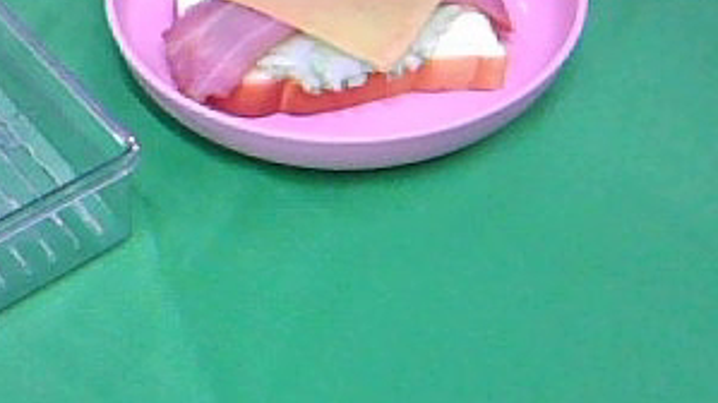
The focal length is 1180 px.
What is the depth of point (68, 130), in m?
0.482
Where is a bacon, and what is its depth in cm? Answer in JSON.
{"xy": [219, 37], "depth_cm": 50.5}
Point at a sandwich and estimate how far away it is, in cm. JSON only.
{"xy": [315, 13], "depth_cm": 50.4}
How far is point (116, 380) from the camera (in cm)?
42.7
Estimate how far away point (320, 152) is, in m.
0.470
